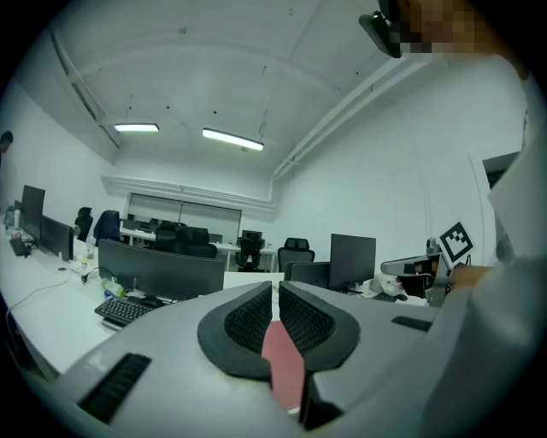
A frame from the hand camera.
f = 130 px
<question>What depth does the camera see point (343,188) at? A rough figure will do. Say it as you would aloud.</question>
<answer>six feet</answer>
<question>What's the camera's distance to point (286,131)? A rough figure will do. Say it as you would aloud.</question>
<answer>eight feet</answer>
<question>Compare the depth of point (360,144) and point (243,145). Which is farther?</question>
<answer>point (243,145)</answer>
<question>depth from camera for point (248,140)
A rough figure will do. Say it as you would aloud.</question>
<answer>seven feet</answer>
<question>In the actual world, point (286,131) is how far from point (322,104)? A rough figure will do. Say it as you would aloud.</question>
<answer>three feet</answer>
<question>How far away from the viewer does point (204,171) sit? A rough figure will do. Say it as you would aloud.</question>
<answer>eleven feet</answer>
<question>Camera distance of point (322,104)? A rough figure will do. Say it as you would aloud.</question>
<answer>six feet</answer>
<question>Give the 3D distance separating point (248,140) and point (204,171). A rough figure will do. Say it as you would aloud.</question>
<answer>six feet</answer>
